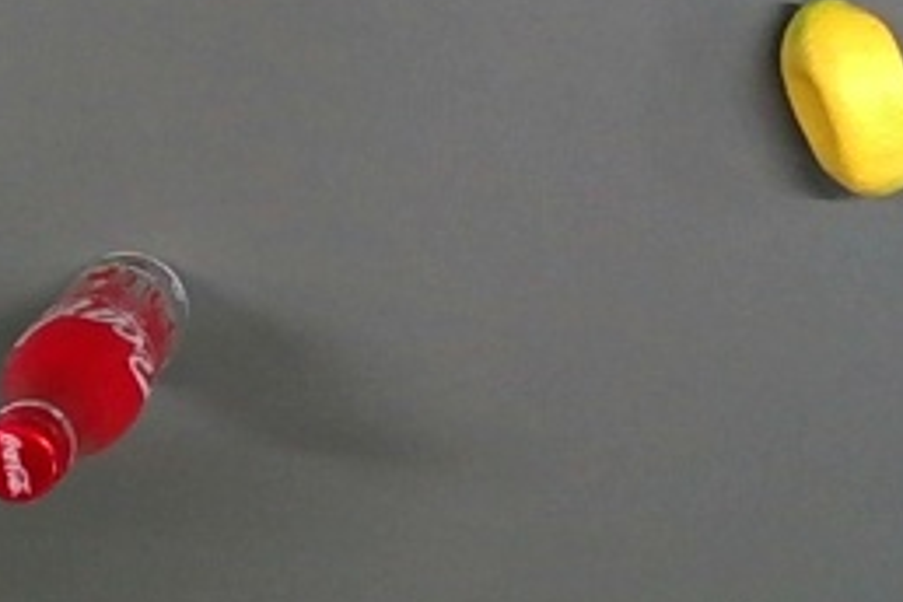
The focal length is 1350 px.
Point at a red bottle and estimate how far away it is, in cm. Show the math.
Position in the image: (85, 365)
Edge pixels: (28, 331), (131, 426)
Size in pixels = sqrt((131 - 28)^2 + (426 - 331)^2) = 140 px
Physical size ≈ 5.1 cm
Distance = focal length * physical size / size in pixels = 1350 * 5.1 / 140 = 49.2 cm
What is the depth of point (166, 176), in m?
0.60
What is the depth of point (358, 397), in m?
0.61
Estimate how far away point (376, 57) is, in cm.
58.9
